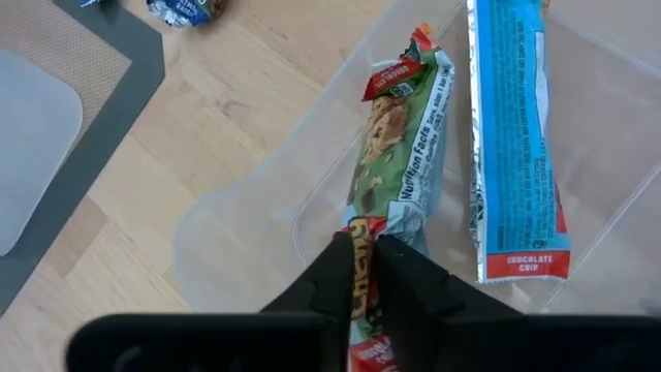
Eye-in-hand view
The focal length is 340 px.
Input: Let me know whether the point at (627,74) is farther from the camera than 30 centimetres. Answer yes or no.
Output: no
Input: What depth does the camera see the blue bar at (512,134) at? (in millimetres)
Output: It's roughly 137 millimetres from the lens.
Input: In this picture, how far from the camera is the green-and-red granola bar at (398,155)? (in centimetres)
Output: Close to 10.5 centimetres.
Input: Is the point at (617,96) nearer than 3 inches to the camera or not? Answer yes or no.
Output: no
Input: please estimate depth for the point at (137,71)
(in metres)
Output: Looks like 0.205 metres.
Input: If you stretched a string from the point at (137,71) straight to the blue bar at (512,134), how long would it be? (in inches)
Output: ~8.3 inches
